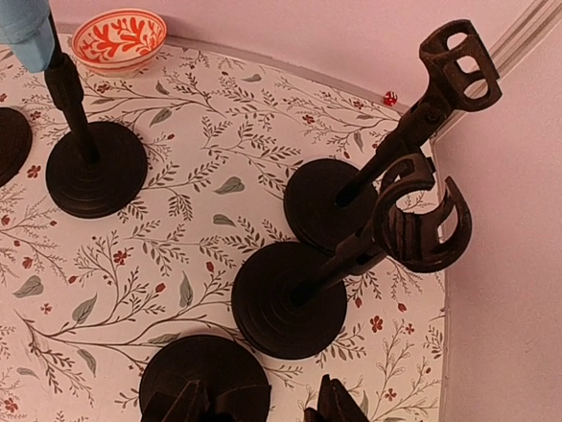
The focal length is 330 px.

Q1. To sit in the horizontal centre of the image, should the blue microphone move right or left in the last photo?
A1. Right.

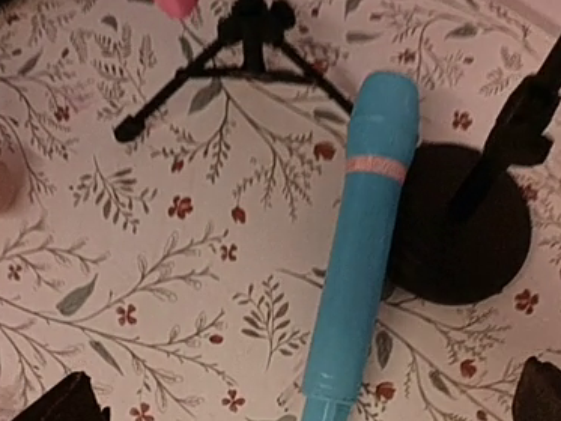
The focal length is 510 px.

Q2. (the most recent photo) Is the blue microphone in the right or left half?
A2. Right.

